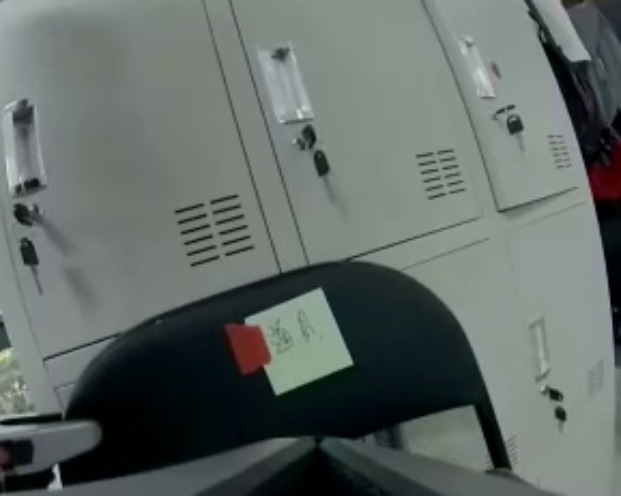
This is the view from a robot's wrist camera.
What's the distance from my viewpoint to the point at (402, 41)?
40.2cm
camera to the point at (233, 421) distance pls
26.0cm
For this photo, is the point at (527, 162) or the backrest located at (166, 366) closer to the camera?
The backrest located at (166, 366)
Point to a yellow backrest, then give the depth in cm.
No yellow backrest in view
